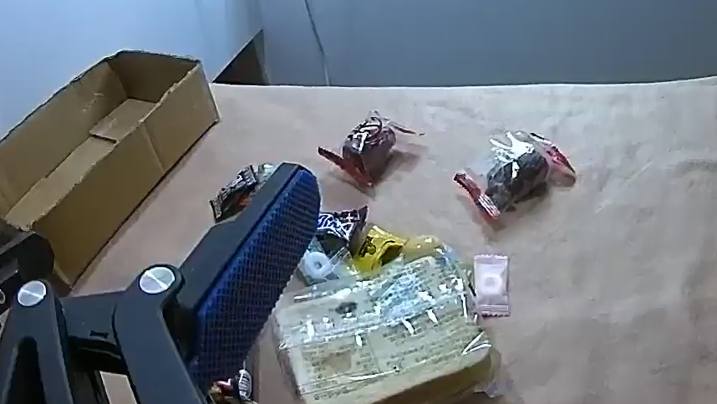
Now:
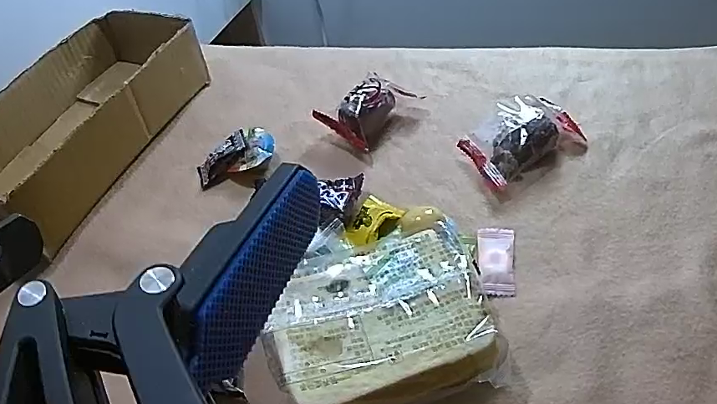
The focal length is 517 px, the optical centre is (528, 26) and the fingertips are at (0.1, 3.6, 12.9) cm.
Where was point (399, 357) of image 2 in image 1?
[402, 369]
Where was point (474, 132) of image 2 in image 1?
[470, 166]
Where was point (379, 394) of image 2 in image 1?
[385, 403]
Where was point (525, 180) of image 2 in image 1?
[517, 210]
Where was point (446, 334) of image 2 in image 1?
[445, 349]
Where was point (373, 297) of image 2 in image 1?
[379, 317]
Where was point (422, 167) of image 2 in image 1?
[422, 200]
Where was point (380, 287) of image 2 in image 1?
[385, 308]
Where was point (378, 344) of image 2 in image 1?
[383, 358]
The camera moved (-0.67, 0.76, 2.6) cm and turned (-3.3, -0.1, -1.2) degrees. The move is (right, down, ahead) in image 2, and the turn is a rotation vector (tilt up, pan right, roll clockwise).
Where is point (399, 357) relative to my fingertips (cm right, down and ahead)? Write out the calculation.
Match in image 1: (402, 369)
Lens distortion: too large to triangulate
Depth by eye ≈ 18.5 cm
Right of the camera ≈ -5.6 cm
Down from the camera ≈ 14.3 cm
Offset = (right, down, depth) − fingertips = (-5.6, 14.3, 18.5) − (0.1, 3.6, 12.9) = (-5.7, 10.7, 5.6) cm
Between the fingers? no
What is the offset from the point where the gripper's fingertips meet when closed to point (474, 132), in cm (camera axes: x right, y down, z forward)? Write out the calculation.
Match in image 1: (470, 166)
Lens distortion: small
With the camera's turn undone = (470, 166) rotated by (3.3, 0.1, 1.2) degrees = (469, 133)
Disparity in x = 469 − 474 = -5 px, too small to triangulate
Depth by eye ≈ 35.3 cm
Right of the camera ≈ -3.8 cm
Down from the camera ≈ 7.4 cm
Offset = (right, down, depth) − fingertips = (-3.8, 7.4, 35.3) − (0.1, 3.6, 12.9) = (-3.9, 3.8, 22.4) cm
Between the fingers? no
